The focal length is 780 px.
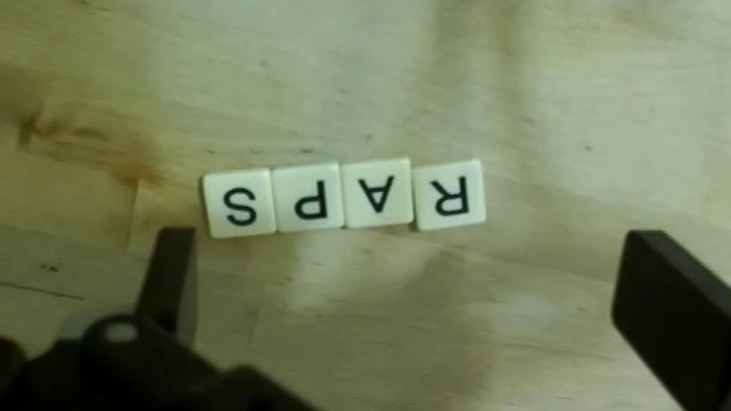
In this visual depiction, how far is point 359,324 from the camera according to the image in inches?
9.27

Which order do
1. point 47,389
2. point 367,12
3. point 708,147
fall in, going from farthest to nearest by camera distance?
point 708,147 → point 367,12 → point 47,389

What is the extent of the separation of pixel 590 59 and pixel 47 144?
5.76 inches

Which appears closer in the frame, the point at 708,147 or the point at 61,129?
the point at 61,129

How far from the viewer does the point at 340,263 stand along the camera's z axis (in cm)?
22.8

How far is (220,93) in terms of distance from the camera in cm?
20.5

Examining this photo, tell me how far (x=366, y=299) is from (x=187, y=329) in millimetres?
100

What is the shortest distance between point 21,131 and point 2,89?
1.2 cm

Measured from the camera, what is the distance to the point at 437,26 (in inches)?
8.03

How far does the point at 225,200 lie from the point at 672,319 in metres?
0.12

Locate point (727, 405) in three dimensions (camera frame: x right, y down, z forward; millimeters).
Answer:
(42, 23, 100)

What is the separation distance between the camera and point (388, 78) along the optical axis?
8.20 inches

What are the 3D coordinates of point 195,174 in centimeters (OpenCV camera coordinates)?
(-4.7, -0.9, 21.3)

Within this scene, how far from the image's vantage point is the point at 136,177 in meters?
0.21

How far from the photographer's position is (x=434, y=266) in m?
0.23

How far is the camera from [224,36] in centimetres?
19.9

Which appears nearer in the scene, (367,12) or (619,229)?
(367,12)

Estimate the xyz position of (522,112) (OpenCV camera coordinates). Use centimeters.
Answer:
(4.1, -2.5, 21.6)

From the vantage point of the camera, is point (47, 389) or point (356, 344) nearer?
point (47, 389)

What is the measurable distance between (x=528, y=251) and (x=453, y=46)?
6.4cm

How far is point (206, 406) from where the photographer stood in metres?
0.09

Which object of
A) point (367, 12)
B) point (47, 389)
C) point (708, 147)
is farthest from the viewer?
point (708, 147)

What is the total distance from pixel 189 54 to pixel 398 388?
0.12 metres
